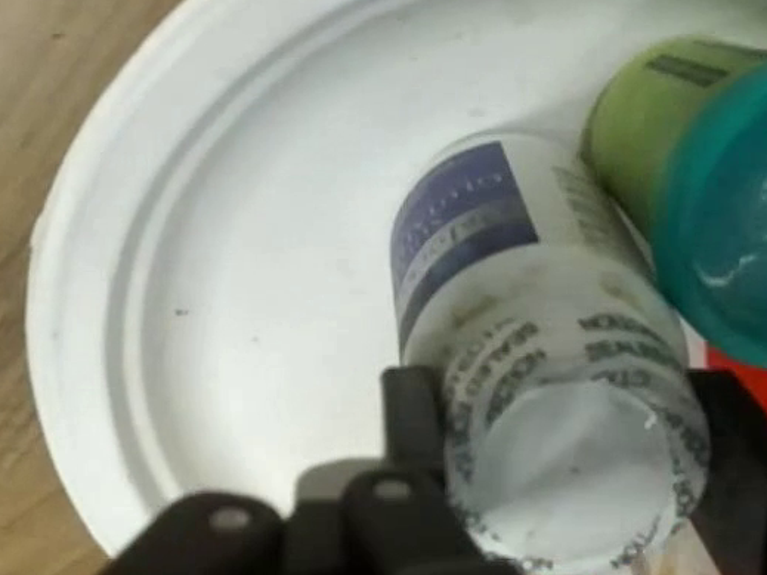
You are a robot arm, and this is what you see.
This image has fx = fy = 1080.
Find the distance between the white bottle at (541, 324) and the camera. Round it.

15 centimetres

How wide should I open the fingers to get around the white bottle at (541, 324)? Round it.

4 centimetres

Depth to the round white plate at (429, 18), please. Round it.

20 centimetres

